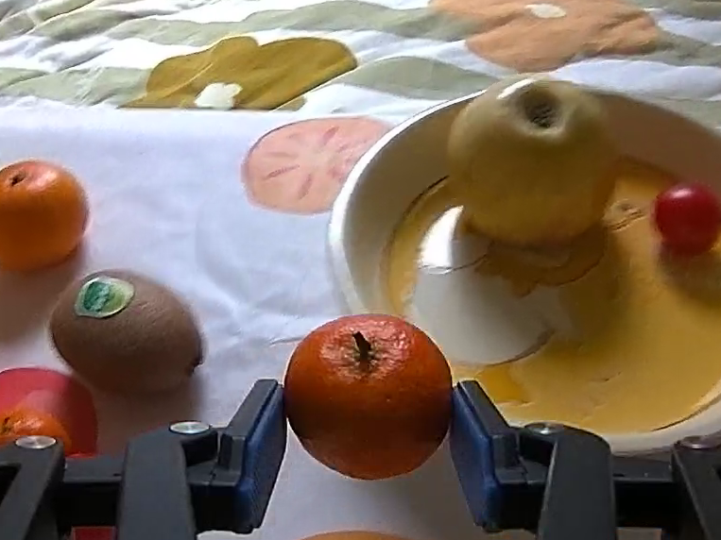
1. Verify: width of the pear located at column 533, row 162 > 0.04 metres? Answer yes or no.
yes
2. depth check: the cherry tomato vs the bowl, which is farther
the bowl
